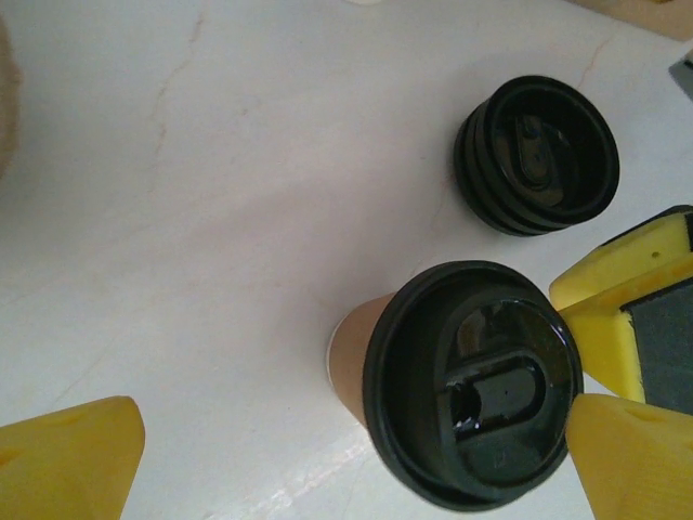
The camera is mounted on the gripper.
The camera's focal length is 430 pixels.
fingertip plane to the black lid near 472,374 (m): 0.04
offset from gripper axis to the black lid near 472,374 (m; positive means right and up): (0.04, -0.02)
